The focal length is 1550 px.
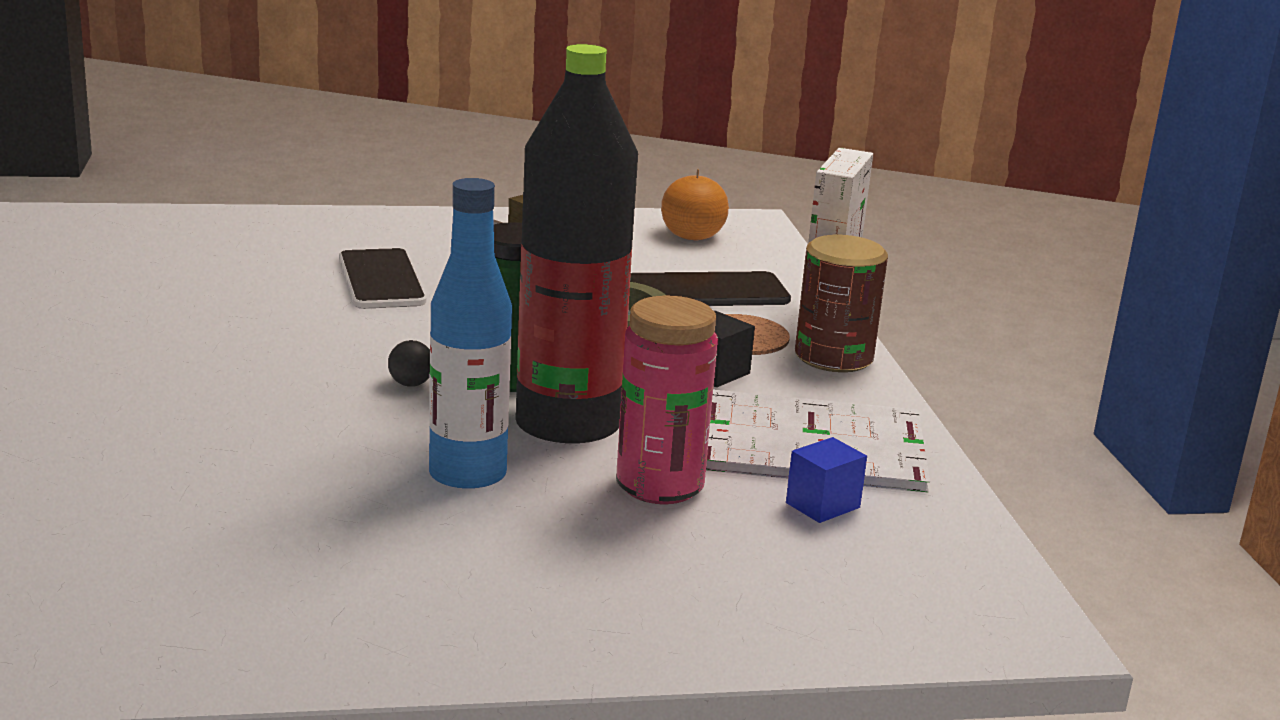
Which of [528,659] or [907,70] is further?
[907,70]

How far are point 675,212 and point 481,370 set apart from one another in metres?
0.599

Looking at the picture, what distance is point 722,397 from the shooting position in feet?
4.354

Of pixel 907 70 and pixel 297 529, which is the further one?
pixel 907 70

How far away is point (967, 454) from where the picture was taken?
9.581 feet

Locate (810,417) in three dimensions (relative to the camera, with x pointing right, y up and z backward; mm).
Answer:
(143, -48, -1302)

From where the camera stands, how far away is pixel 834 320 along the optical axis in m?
1.392

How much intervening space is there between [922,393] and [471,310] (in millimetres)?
2164

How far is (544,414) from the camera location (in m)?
1.245

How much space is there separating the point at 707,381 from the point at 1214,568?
1.746m

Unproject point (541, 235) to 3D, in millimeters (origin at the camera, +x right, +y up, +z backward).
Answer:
(-76, 96, -1189)

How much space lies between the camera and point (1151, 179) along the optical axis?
279.5cm

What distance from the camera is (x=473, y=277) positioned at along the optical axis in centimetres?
111.5

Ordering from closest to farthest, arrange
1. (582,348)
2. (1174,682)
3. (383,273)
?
(582,348) < (383,273) < (1174,682)

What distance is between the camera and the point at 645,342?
44.09 inches

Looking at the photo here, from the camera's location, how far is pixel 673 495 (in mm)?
1160

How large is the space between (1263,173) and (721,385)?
149.8 cm
